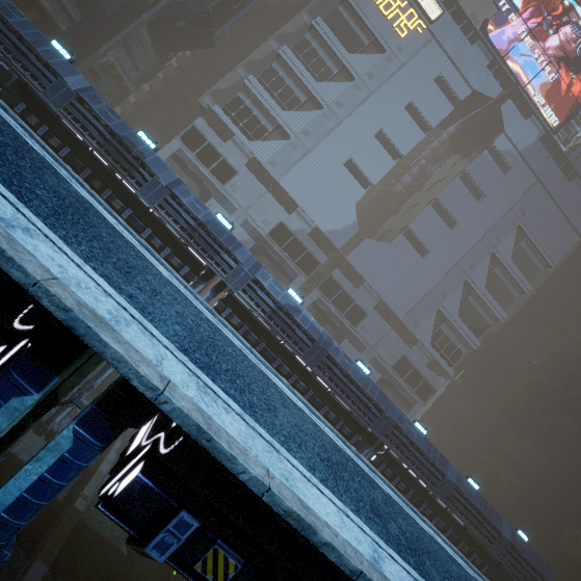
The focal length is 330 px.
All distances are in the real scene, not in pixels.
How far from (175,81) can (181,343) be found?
6238cm

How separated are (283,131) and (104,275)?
44326 millimetres

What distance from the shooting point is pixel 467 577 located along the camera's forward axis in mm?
7276

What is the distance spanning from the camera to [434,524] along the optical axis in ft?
71.3

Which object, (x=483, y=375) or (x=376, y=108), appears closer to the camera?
(x=376, y=108)

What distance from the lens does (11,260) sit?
2.51 metres

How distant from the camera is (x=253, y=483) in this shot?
9.61 feet

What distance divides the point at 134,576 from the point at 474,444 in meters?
46.0

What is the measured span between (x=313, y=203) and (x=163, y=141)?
28417 millimetres

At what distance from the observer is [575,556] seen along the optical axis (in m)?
30.9

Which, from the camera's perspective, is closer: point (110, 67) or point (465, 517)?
point (465, 517)

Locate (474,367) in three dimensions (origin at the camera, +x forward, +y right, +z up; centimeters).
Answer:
(5340, 2990, -1240)

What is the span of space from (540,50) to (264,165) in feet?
148

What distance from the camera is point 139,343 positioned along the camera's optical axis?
3.20 m

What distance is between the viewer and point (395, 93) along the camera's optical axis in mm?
44200

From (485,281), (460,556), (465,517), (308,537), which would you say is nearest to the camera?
(308,537)

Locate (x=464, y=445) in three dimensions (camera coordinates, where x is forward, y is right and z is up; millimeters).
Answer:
(48401, 25332, -22455)

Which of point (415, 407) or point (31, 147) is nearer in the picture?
point (31, 147)

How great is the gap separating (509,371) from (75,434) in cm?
6004

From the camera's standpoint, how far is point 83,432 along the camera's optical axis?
3.31m

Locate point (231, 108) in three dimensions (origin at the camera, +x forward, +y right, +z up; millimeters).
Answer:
(41821, -7482, 23224)

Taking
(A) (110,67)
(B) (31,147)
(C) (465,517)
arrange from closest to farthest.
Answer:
1. (B) (31,147)
2. (C) (465,517)
3. (A) (110,67)

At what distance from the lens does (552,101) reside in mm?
47695
